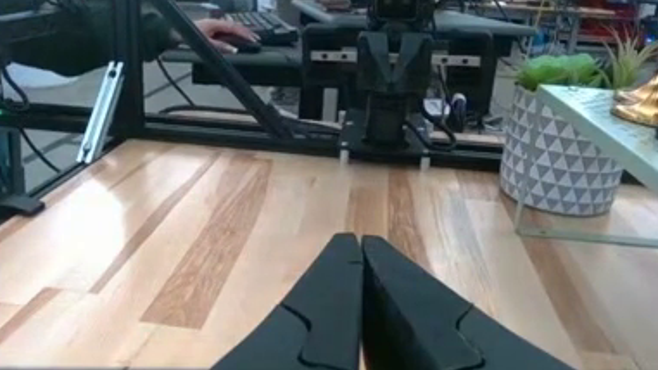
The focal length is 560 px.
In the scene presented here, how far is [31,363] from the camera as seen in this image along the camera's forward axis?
346 mm

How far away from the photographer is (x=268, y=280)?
0.46 meters

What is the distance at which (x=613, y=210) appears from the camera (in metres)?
0.65

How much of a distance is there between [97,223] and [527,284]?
39.3cm

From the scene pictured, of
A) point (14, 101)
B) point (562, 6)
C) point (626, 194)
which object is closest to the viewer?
point (626, 194)

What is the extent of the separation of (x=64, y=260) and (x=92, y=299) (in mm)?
70

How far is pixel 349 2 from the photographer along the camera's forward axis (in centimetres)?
138.4

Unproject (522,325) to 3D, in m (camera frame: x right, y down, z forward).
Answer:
(0.144, 0.105, 0.428)

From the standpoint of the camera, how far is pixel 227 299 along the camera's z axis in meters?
0.43

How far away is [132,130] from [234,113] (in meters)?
0.17

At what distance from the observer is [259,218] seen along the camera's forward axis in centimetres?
56.6

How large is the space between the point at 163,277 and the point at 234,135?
1.139 ft

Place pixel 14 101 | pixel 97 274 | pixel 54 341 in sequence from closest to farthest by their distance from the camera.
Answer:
pixel 54 341 → pixel 97 274 → pixel 14 101

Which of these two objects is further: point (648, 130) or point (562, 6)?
point (562, 6)

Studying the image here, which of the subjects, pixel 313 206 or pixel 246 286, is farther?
pixel 313 206

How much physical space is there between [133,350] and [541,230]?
413mm

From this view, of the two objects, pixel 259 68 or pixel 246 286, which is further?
pixel 259 68

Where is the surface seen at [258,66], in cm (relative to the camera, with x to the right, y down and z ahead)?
(-13.8, -23.0, 107.8)

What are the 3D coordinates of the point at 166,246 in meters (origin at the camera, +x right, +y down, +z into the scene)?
(-0.145, 0.054, 0.498)

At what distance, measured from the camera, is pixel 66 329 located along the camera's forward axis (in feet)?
1.25

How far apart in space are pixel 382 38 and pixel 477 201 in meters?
0.22

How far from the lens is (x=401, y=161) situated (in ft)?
2.45

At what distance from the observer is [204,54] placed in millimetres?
722
